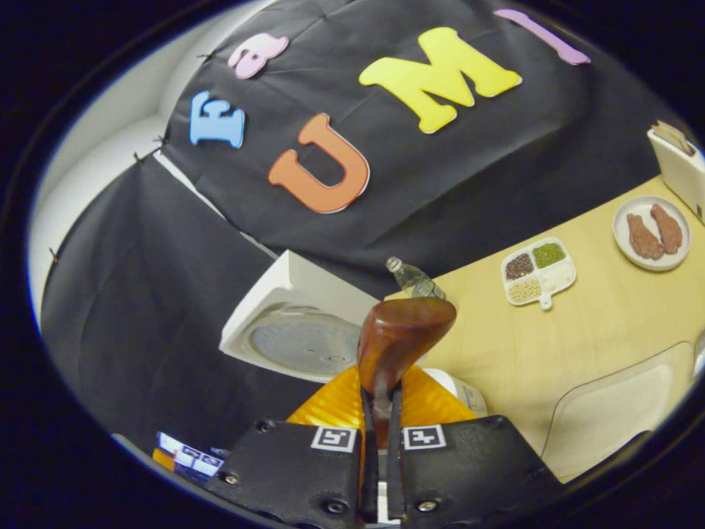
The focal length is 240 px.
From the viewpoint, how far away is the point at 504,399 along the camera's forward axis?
0.876 feet

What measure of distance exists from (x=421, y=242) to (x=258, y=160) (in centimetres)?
60.8

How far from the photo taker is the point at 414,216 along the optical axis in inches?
25.61

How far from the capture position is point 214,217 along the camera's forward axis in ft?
2.455

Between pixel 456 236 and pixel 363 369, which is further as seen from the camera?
pixel 456 236

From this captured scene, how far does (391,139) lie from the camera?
0.533m

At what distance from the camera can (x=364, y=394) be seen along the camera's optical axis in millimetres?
96

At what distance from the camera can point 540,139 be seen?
362 mm

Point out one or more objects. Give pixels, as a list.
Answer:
- plate (651, 233)
- clear bottle (413, 280)
- white holder (687, 173)

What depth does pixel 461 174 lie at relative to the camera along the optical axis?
0.529 m

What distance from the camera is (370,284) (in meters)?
0.863

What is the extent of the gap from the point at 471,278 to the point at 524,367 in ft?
1.066

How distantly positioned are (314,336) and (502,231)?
62.2cm

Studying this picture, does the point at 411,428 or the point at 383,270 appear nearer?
the point at 411,428

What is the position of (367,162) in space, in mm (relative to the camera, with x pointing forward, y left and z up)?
(596, -36, 323)

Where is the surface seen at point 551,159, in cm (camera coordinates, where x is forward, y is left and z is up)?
(37.9, -50.0, 32.0)

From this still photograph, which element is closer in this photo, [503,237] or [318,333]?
[318,333]

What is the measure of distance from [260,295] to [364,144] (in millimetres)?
563
